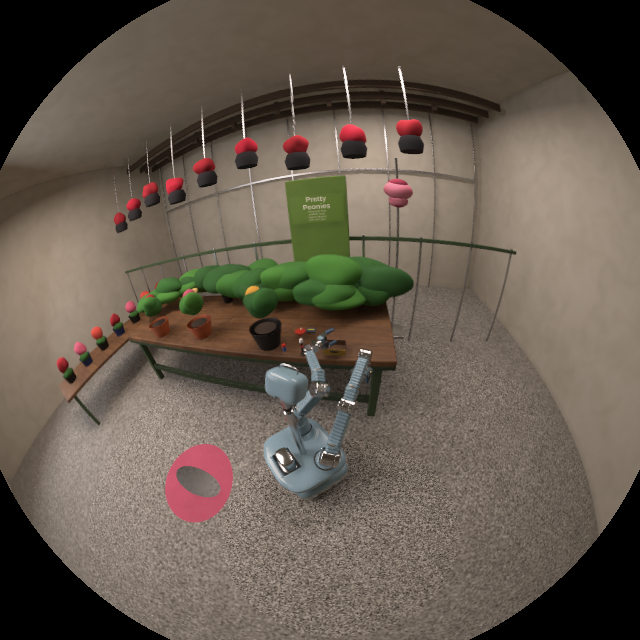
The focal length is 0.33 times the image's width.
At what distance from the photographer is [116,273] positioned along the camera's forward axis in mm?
3425

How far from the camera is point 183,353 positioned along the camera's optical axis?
10.226 ft

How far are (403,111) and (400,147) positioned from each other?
2.744 meters

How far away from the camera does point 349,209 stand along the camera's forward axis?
13.378 feet

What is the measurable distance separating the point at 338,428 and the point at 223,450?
1.417m

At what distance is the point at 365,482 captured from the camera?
1.392 metres

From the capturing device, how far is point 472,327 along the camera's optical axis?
3059 millimetres

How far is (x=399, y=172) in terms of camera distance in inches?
135.26

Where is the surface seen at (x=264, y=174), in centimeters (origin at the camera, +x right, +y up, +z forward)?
(-124.6, 326.6, 389.5)

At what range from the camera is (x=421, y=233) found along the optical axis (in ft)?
13.217

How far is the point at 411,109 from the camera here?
2.323 metres

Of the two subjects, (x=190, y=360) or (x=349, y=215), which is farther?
(x=349, y=215)

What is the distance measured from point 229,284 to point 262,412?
4.782 ft

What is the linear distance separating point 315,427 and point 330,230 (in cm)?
197.4

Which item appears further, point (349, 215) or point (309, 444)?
point (349, 215)

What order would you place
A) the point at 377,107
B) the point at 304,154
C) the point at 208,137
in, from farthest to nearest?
the point at 208,137 > the point at 377,107 > the point at 304,154

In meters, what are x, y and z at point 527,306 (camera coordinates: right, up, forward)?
(3.330, 0.217, 2.255)

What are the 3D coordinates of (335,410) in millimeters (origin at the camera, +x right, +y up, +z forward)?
(163, -952, 2099)

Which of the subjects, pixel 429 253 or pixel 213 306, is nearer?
pixel 213 306

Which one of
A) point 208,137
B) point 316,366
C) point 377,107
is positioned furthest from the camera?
point 208,137

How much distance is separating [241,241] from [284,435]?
4.780 meters

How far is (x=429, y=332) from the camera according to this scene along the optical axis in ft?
10.139

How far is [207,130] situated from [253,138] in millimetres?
1114
